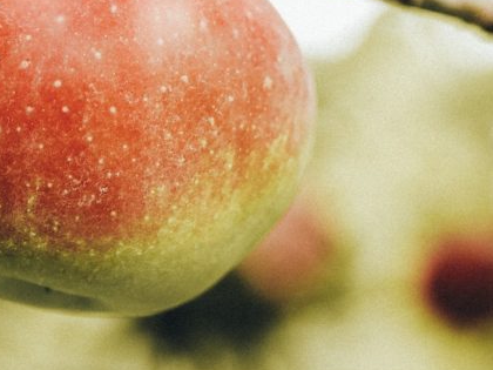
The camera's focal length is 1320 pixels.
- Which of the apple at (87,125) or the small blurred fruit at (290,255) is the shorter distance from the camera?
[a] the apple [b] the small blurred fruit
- a
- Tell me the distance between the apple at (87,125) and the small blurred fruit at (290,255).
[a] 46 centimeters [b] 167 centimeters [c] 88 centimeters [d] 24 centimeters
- a
